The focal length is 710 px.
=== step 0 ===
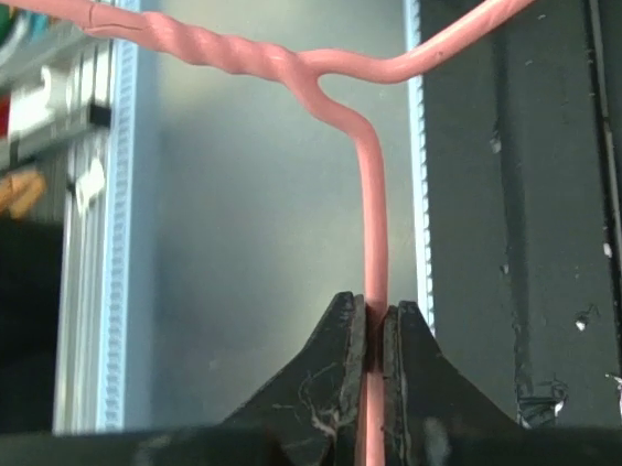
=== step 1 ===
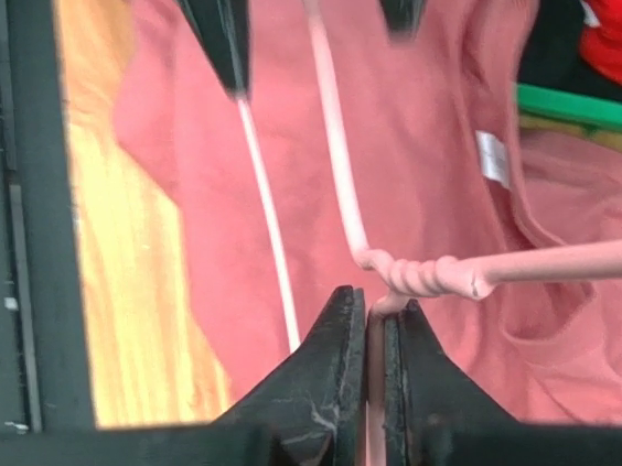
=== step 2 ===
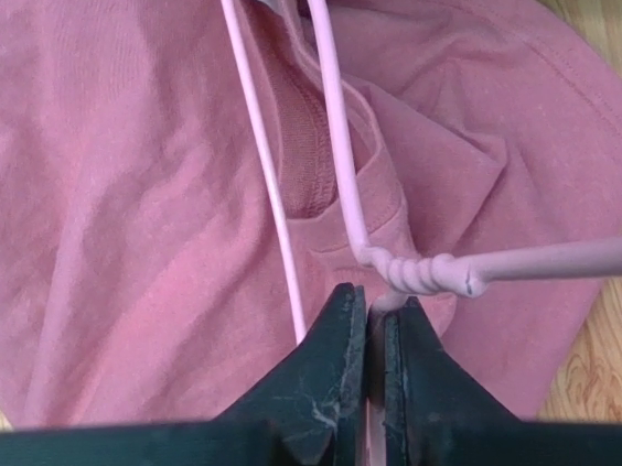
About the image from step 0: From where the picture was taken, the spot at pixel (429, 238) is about 45.8 centimetres away.
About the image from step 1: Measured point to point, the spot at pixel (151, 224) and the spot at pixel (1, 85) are 12.5 centimetres apart.
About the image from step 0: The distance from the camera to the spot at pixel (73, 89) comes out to 82.1 centimetres.
